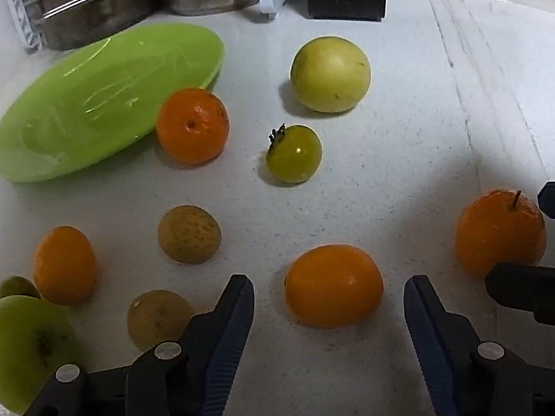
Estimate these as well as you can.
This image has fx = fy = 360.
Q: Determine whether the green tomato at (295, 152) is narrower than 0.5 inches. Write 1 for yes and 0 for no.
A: 0
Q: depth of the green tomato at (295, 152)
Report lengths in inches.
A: The picture puts the green tomato at (295, 152) at a depth of 6.8 inches.
